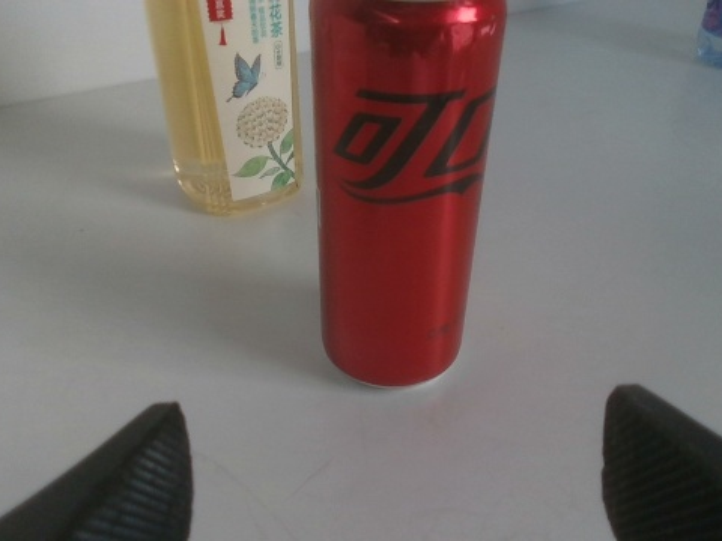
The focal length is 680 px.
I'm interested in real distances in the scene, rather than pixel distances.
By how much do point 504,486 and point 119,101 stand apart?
381mm

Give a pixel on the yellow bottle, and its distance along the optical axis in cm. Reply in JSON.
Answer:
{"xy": [229, 104], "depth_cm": 31.8}

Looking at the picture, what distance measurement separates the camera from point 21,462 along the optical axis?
23.3 cm

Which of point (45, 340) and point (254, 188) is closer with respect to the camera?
point (45, 340)

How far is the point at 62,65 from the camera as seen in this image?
0.47m

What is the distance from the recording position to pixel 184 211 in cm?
36.5

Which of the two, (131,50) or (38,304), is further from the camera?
(131,50)

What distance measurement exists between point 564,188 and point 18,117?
1.149ft

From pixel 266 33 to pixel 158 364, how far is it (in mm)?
153

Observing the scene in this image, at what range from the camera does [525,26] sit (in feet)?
2.06

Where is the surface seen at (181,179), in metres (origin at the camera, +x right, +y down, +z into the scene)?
(-0.095, -0.048, 0.362)

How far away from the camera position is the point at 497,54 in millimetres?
194

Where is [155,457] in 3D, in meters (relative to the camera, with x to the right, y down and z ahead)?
(-0.031, 0.028, 0.103)

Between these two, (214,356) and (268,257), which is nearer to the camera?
(214,356)

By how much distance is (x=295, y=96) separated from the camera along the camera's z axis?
0.34m

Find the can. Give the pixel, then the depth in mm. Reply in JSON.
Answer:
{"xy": [402, 196], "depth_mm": 205}

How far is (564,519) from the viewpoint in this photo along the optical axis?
8.55 inches

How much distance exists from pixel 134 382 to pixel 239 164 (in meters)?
0.12

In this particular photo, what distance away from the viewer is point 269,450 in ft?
0.78
